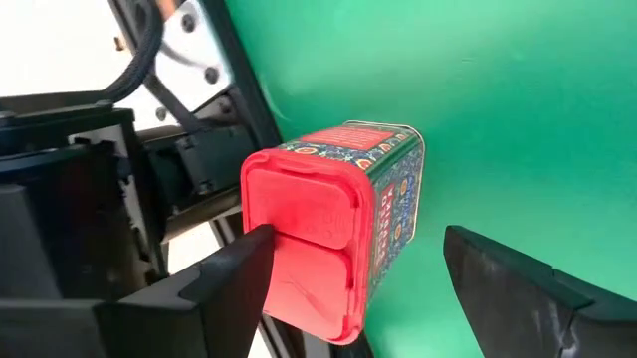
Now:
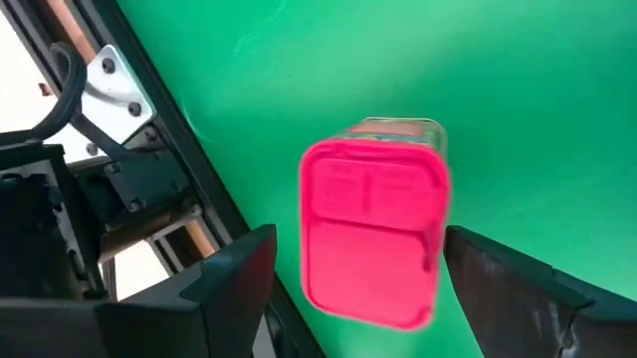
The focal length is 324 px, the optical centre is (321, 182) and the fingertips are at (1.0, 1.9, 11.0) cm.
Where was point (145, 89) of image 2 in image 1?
[225, 53]
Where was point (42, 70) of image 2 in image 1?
[119, 21]
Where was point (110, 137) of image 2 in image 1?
[182, 104]
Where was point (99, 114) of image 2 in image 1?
[173, 77]
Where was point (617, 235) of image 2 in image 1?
out of view
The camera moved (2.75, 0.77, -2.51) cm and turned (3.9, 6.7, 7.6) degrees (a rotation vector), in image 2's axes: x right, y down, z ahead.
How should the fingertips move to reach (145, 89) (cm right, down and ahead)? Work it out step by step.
In image 1: (225, 53)
Lens distortion: small
Corrected for the turn = (225, 53) rotated by (-3.9, -6.7, -7.6) degrees = (170, 89)
Parallax in x = 170 - 145 = 25 px
Pixels from centre = 170 - 321 = -151 px
Depth = (focal length * move right - pixels from centre * move ahead) / parallax = (324 * 2.75 - (-151) * (-2.51)) / 25 = (891 - 379.01) / 25 = 511.99 / 25 = 20.5 cm
Right of the camera = (x - centre x) * depth / focal length = (145 - 321) * 20.5 / 324 = -11.1 cm
Down from the camera = (y - centre y) * depth / focal length = (89 - 182) * 20.5 / 324 = -5.9 cm
Offset = (right, down, depth) - fingertips = (-11.1, -5.9, 20.5) - (1.0, 1.9, 11.0) = (-12.1, -7.8, 9.5) cm
Would closing now pinch that exact spot? no
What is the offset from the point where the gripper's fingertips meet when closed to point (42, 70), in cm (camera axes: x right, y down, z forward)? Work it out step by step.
In image 1: (119, 21)
Lens distortion: small
Corrected for the turn = (119, 21) rotated by (-3.9, -6.7, -7.6) degrees = (49, 67)
Parallax in x = 49 - 42 = 7 px, too small to triangulate
Depth by eye: about 23.4 cm
Right of the camera: about -20.5 cm
Down from the camera: about -8.3 cm
Offset = (right, down, depth) - fingertips = (-20.5, -8.3, 23.4) - (1.0, 1.9, 11.0) = (-21.5, -10.2, 12.4) cm
Would closing now pinch that exact spot? no
